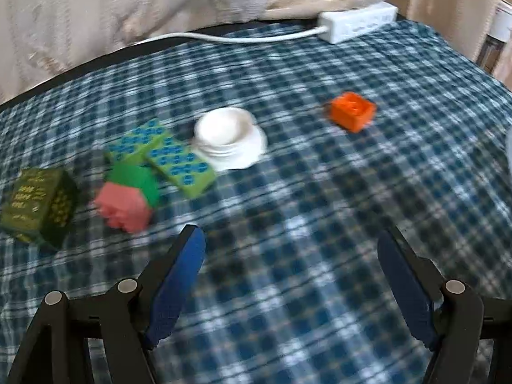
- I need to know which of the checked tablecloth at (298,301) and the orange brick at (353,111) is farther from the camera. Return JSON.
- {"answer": "orange brick"}
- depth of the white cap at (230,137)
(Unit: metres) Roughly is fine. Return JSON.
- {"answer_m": 0.23}
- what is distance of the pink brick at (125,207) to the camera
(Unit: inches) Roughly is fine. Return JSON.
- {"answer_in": 7}
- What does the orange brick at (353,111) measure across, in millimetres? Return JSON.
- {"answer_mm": 46}
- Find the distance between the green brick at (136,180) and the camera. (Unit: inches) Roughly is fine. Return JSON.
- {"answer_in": 7}
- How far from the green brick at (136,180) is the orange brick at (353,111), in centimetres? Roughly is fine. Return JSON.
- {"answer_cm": 20}
